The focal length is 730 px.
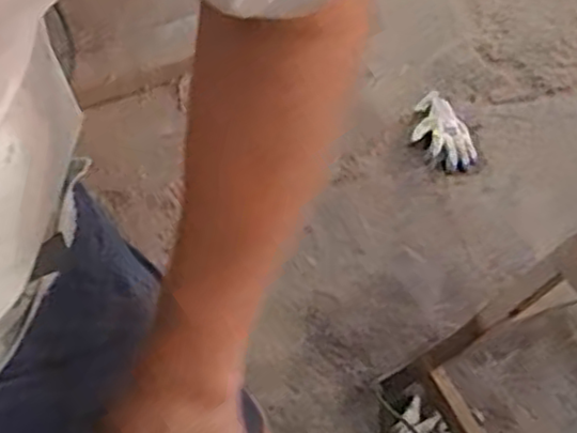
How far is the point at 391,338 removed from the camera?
4.452ft

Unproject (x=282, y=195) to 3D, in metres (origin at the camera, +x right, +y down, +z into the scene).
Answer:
(-0.003, -0.010, 0.353)

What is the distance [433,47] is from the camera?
1965 mm

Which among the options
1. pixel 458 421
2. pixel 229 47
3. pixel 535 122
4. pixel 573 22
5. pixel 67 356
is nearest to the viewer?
pixel 229 47

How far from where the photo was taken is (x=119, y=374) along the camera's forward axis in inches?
18.89

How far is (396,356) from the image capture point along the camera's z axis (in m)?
1.334

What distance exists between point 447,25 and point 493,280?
0.855 metres

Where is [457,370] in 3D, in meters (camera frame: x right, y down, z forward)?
(0.299, 0.272, 1.337)

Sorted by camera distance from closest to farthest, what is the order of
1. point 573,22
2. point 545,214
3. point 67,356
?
point 67,356 < point 545,214 < point 573,22

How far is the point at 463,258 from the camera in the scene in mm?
1493

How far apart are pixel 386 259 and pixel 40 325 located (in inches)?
42.69

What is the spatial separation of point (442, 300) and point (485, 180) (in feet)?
1.183

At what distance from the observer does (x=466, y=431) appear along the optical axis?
1191mm

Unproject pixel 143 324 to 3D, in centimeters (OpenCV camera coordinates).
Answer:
(-10.0, 7.4, 49.8)

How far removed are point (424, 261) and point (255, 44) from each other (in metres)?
1.196

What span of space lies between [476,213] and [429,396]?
0.475 meters

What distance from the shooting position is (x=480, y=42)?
1.892m

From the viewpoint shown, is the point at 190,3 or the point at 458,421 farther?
the point at 190,3

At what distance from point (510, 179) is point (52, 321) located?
1.359 metres

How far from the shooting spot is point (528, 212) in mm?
1576

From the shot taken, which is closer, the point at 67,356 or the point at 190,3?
the point at 67,356

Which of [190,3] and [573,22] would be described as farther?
[573,22]

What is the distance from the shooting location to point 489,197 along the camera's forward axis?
162.0 centimetres
